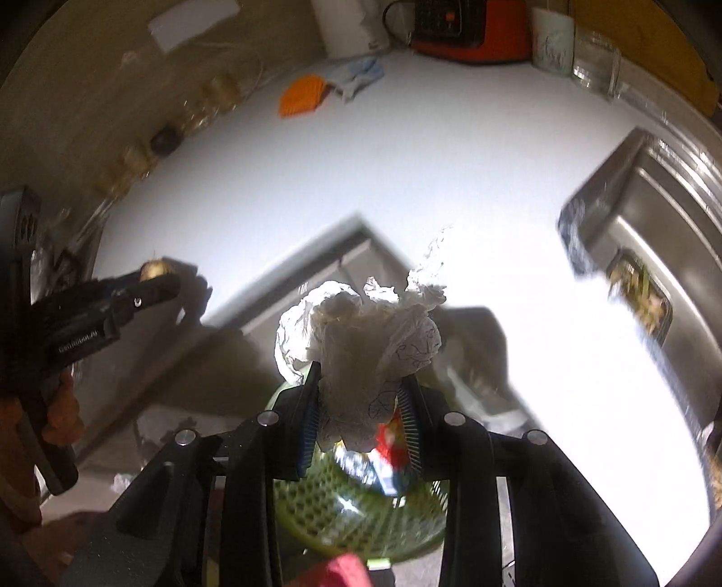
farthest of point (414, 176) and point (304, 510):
point (304, 510)
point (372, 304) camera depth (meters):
0.117
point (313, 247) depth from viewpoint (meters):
0.219
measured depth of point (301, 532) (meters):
0.250
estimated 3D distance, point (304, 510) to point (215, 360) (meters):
0.243
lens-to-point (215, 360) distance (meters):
0.266
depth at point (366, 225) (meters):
0.206
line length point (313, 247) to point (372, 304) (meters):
0.118
